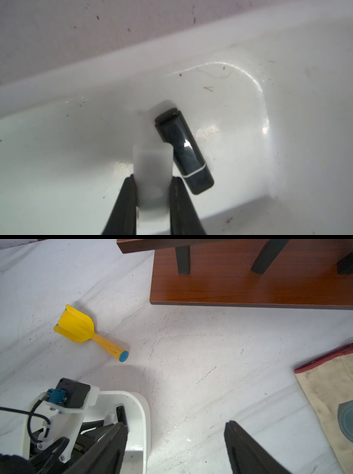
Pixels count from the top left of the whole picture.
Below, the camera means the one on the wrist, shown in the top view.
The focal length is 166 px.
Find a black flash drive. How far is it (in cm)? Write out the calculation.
Location: (184, 152)
Opposite edges: (164, 112), (204, 191)
Size in pixels = sqrt((204 - 164)^2 + (191 - 112)^2) = 89 px
Physical size ≈ 5.8 cm
Distance = focal length * physical size / size in pixels = 166 * 5.8 / 89 = 10.8 cm
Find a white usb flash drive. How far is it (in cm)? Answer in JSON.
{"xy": [152, 159], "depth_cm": 8.7}
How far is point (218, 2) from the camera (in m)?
0.096
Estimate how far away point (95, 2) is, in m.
0.091
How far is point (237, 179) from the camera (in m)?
0.121
